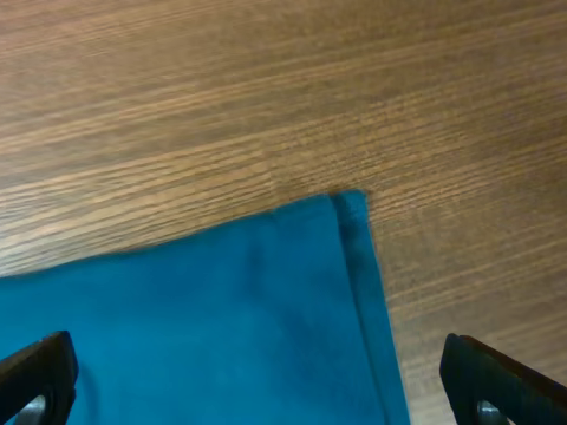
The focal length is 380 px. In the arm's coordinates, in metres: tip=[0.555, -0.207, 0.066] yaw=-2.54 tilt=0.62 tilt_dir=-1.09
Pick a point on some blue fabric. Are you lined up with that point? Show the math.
Blue fabric: pixel (227, 320)
Where the gripper would land if it went straight down: (252, 321)
Offset right in the image ≈ -0.010 m
Offset up in the image ≈ 0.001 m
Image right, in the arm's axes = (cos(yaw), sin(yaw)) = (cos(-2.54), sin(-2.54)) = (-0.824, -0.566)
Image up, in the arm's axes = (-sin(yaw), cos(yaw)) = (0.566, -0.824)
Move = offset right × image right + offset up × image up = -0.010 × (-0.824, -0.566) + 0.001 × (0.566, -0.824) = (0.009, 0.005) m
Goal = tip + move = (0.555, -0.207) + (0.009, 0.005) = (0.564, -0.202) m
Distance to move = √(0.009² + 0.005²) = 0.010 m
Lined up (within 0.02 m)? 0.010 < 0.02, so yes
